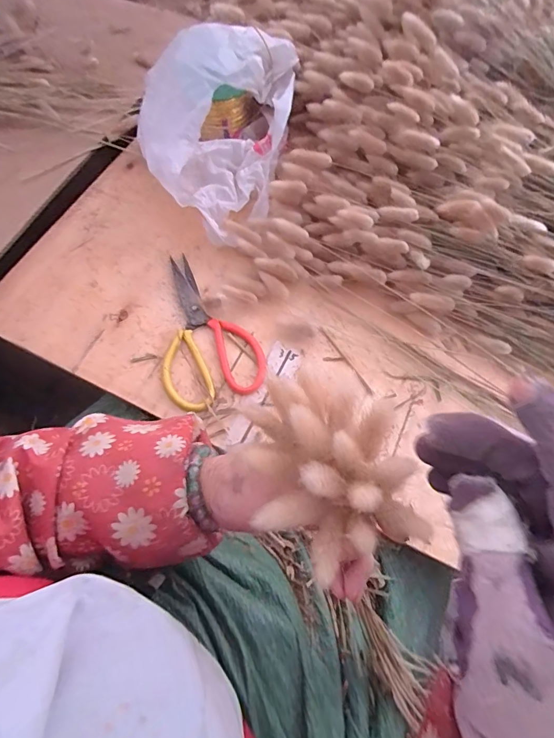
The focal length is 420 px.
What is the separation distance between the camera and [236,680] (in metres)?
0.30

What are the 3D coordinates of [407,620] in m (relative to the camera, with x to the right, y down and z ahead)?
(0.125, 0.239, 0.409)

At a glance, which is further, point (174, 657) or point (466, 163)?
point (466, 163)

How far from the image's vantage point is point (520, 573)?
0.15 metres

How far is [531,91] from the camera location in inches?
21.17

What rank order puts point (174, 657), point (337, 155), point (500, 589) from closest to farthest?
point (500, 589) → point (174, 657) → point (337, 155)

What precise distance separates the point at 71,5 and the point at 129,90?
25.7 cm

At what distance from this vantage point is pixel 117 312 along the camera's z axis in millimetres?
487

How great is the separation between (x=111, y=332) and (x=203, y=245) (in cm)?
15.9

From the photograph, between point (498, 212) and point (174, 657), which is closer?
point (174, 657)

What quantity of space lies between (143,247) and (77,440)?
0.30 metres

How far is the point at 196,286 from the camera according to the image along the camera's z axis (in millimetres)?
504

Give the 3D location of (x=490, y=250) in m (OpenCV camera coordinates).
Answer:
(0.241, -0.135, 0.469)

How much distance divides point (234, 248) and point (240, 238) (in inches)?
0.66

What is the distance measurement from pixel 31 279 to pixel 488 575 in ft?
1.80

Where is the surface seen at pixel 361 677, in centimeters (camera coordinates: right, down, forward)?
(7.5, 27.3, 38.3)

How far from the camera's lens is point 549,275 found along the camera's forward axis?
455 millimetres

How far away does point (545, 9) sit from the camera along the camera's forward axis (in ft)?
2.04

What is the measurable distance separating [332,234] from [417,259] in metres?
0.10

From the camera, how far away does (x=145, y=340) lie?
473 mm

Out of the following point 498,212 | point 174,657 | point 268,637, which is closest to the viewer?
point 174,657

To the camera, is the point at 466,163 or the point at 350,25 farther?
the point at 350,25

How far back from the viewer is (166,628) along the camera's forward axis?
209 millimetres
